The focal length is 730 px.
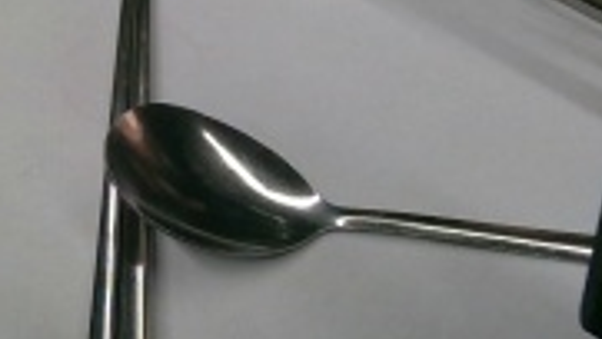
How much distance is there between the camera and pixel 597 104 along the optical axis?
19.2cm

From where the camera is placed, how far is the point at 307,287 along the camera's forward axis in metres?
0.157

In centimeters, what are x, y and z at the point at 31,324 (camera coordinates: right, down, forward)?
(-5.7, 3.3, 14.7)

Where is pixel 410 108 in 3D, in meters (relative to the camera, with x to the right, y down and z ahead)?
(0.026, -0.016, 0.189)

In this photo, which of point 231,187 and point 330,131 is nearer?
point 231,187

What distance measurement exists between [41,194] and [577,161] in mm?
125

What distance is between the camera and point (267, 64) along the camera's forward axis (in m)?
0.196

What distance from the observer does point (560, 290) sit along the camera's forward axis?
160mm

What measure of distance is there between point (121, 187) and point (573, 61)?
12.3cm

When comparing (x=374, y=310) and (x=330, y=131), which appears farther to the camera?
(x=330, y=131)

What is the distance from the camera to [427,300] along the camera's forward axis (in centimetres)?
15.7

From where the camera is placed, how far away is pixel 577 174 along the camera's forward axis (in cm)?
17.9

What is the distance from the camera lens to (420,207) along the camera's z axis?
0.171 metres

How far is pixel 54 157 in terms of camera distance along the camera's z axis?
0.570 ft

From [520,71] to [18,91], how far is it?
0.132m

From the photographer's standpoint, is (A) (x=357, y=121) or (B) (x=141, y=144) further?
(A) (x=357, y=121)

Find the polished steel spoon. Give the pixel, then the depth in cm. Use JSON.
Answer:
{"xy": [214, 181], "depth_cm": 15.5}
